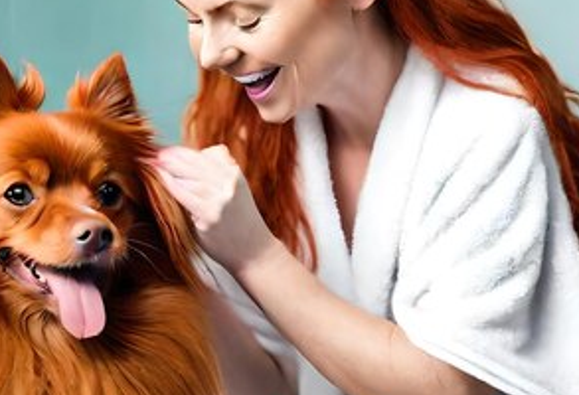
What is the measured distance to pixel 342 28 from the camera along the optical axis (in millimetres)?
1379

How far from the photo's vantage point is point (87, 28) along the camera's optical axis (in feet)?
9.43

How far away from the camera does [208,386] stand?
1.13 meters

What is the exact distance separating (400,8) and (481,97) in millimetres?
122

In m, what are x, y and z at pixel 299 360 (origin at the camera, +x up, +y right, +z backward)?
(-0.17, 0.01, -1.54)

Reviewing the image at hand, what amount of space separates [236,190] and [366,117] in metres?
0.33

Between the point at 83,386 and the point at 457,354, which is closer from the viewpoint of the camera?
the point at 83,386

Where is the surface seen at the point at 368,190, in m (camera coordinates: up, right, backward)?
(0.01, 0.08, -1.44)

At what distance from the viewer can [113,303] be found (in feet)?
3.60

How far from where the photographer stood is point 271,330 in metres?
1.54

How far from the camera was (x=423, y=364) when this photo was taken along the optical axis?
4.25ft

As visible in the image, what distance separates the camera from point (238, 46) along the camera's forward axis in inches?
51.9

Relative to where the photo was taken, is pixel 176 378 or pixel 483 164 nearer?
pixel 176 378

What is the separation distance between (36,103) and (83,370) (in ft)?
0.72

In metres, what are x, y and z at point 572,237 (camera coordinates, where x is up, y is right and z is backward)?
(-0.04, 0.27, -1.41)

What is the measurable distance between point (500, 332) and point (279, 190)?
1.04 ft

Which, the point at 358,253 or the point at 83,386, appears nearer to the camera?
the point at 83,386

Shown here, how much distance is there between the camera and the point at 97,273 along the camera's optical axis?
3.50 feet

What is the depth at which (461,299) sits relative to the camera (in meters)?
1.31

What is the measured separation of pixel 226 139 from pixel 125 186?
448mm

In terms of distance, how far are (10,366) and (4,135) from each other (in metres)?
0.17
